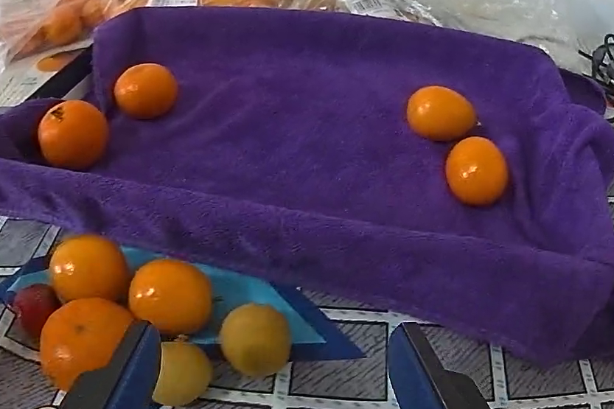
**Suppose the arm on whichever side of the frame is closer handles the smaller orange at (144, 89). Is that the left-side arm?
Options: yes | no**
yes

**If the image were rotated 90 degrees clockwise, would the smaller orange at (144, 89) be above or below the dull yellow round fruit at (255, 331)?
Options: above | below**
above

